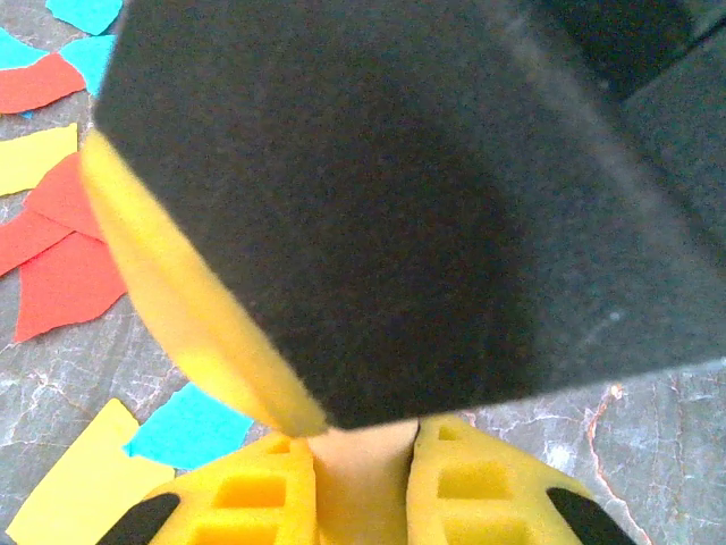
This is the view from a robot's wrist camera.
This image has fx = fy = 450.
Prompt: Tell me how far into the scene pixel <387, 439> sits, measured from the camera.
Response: Around 68 millimetres

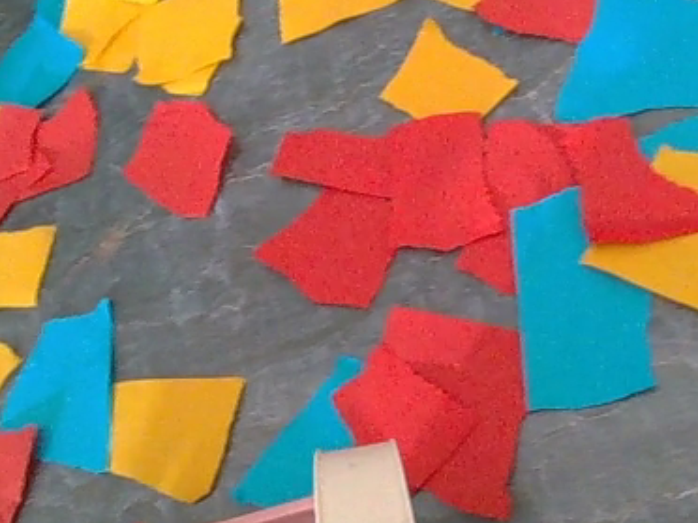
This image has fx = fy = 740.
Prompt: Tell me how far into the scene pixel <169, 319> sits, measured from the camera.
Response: Around 327 millimetres

